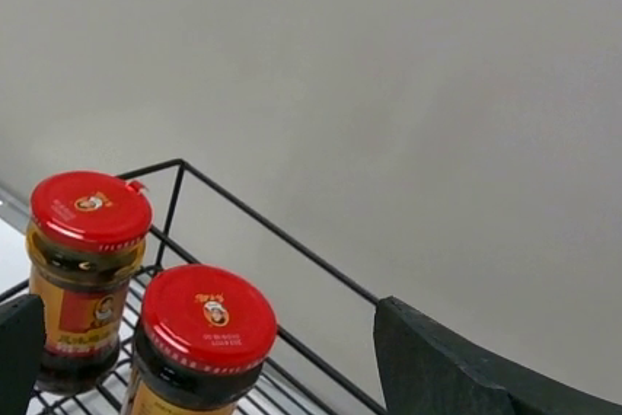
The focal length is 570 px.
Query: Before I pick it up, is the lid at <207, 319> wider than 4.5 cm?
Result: yes
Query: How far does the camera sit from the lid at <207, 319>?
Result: Close to 267 mm.
